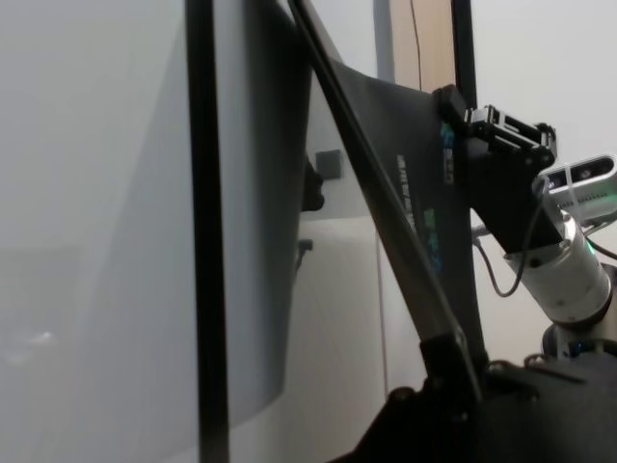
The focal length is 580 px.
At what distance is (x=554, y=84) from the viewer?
1.681 meters

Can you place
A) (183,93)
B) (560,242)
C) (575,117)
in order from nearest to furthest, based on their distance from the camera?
1. (183,93)
2. (560,242)
3. (575,117)

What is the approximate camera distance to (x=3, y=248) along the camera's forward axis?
0.088 m

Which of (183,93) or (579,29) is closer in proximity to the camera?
(183,93)

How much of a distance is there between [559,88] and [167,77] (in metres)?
1.755

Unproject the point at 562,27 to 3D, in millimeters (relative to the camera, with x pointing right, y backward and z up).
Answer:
(711, -1686, 619)

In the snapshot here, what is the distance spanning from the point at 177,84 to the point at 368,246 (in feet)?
0.960

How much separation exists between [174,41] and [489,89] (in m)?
1.765

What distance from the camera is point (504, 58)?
5.724 feet

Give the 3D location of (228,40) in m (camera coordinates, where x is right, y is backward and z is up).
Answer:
(-0.024, -0.164, 0.057)

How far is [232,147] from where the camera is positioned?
164 millimetres

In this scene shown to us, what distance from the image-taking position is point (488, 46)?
1.768m

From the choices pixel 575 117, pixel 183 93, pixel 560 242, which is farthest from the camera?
pixel 575 117

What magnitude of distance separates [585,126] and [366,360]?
4.903ft

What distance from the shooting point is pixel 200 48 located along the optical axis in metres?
0.147

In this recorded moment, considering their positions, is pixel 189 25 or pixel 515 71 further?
pixel 515 71

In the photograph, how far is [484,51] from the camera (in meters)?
1.771

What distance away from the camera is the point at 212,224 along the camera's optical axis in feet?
0.494

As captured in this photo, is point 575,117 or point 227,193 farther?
point 575,117

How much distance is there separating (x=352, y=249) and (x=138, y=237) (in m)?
0.247

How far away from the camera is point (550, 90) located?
1.684 meters

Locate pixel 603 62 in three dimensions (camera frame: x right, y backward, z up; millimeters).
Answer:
(804, -1632, 503)

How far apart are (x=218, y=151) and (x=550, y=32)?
1.795 m
